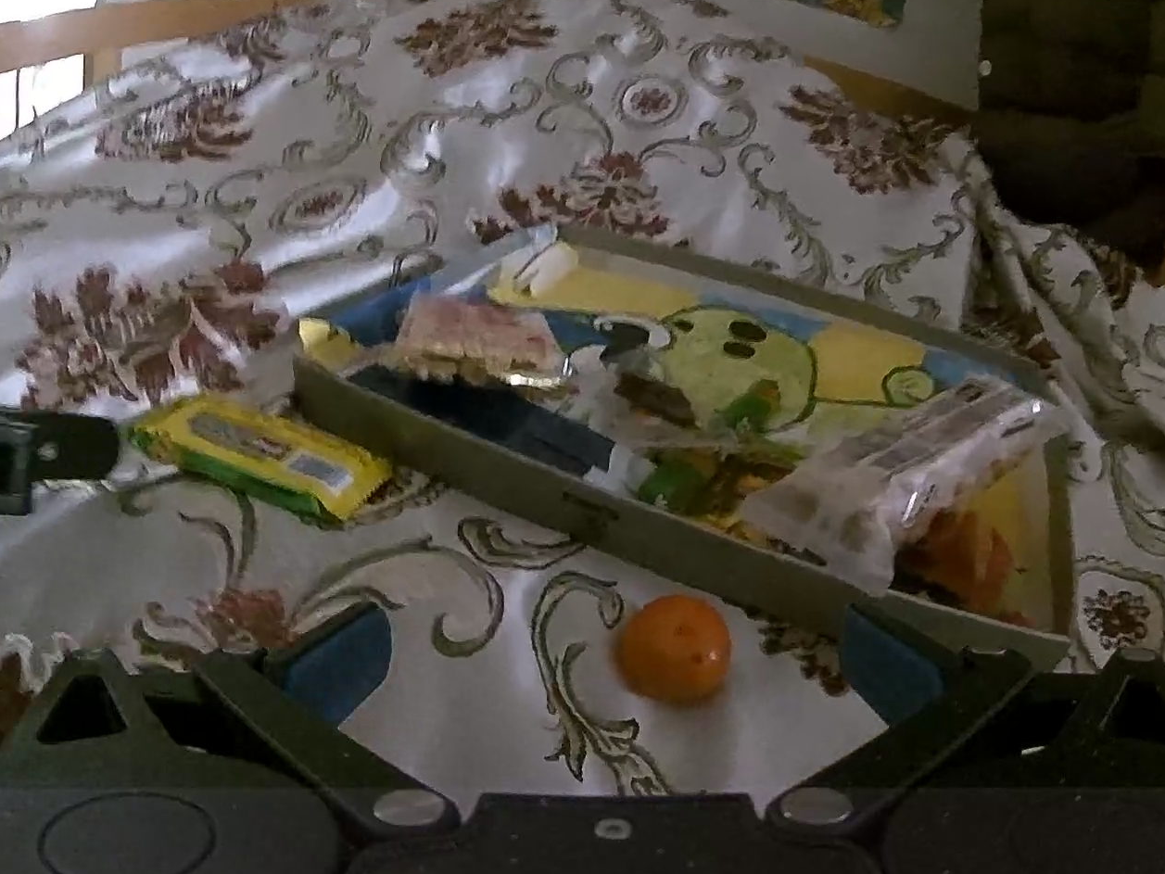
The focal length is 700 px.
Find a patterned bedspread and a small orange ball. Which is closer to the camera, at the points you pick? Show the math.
Patterned bedspread: pixel (134, 251), depth ≈ 35.2 cm
Small orange ball: pixel (676, 640), depth ≈ 21.3 cm
Compare the depths: 21.3 < 35.2
Answer: small orange ball
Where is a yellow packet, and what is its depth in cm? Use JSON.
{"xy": [299, 468], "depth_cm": 26.2}
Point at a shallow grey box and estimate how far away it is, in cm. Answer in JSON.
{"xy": [634, 531], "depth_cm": 25.4}
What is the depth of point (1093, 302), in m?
0.430
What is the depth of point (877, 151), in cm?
58.1
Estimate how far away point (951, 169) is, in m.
0.698
